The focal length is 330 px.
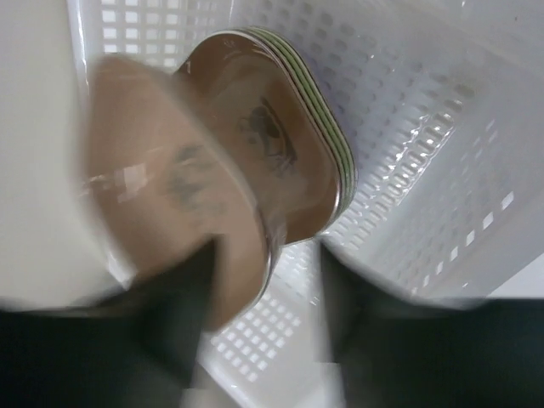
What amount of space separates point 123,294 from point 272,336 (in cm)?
27.9

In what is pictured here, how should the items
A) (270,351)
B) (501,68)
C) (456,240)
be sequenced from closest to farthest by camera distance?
1. (501,68)
2. (456,240)
3. (270,351)

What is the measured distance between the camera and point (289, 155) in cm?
20.7

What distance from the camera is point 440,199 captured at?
22.0 centimetres

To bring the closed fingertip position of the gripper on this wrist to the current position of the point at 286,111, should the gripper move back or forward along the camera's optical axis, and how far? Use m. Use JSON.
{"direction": "forward", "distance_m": 0.046}

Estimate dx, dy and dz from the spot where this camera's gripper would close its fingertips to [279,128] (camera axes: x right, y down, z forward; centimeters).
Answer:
(0.6, -6.3, 5.4)

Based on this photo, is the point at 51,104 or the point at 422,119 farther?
the point at 51,104

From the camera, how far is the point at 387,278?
0.276 meters

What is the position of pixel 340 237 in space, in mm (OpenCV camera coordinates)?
(52, 31, 285)

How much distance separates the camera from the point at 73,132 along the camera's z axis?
46.6 centimetres

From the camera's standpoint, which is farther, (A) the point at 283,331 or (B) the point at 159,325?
(A) the point at 283,331

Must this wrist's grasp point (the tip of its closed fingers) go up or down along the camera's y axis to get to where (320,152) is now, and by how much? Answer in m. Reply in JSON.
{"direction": "up", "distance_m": 0.047}

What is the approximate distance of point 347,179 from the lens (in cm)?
20.0

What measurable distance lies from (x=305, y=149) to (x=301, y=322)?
0.215 meters

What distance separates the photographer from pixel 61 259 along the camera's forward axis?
59.8 cm

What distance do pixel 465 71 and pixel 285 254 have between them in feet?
0.731

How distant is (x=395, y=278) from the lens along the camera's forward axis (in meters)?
0.271

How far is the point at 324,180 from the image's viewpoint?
0.200 m

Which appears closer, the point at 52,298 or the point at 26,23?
the point at 26,23

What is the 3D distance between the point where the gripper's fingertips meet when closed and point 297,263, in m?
0.190

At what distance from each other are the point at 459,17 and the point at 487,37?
1.8cm

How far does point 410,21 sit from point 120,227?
7.91 inches

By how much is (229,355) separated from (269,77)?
0.844ft

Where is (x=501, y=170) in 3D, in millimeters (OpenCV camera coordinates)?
(129, -18, 192)

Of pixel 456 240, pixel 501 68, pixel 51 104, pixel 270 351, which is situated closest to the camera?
pixel 501 68

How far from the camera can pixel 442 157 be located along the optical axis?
0.207m

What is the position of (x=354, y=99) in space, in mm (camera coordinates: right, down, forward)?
(51, -68, 223)
